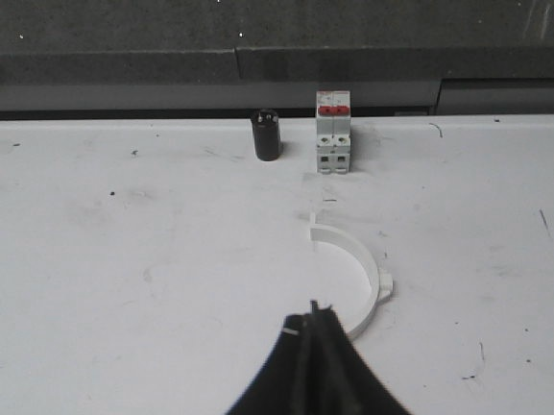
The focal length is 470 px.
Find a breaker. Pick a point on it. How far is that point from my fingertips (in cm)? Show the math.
Where the fingertips would meet: pixel (316, 349), depth: about 11.7 cm
Breaker: pixel (333, 133), depth: about 48.8 cm
Forward = object depth - fingertip depth = 48.8 - 11.7 = 37.1 cm
Right of the fingertips: about 2.7 cm
Down from the fingertips: about -12.1 cm
Distance = sqrt(forward^2 + right^2 + down^2) = sqrt(37.1^2 + 2.7^2 + (-12.1)^2) = 39.1 cm
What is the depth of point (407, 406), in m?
0.358
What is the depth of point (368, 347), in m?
0.389
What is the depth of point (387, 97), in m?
0.563
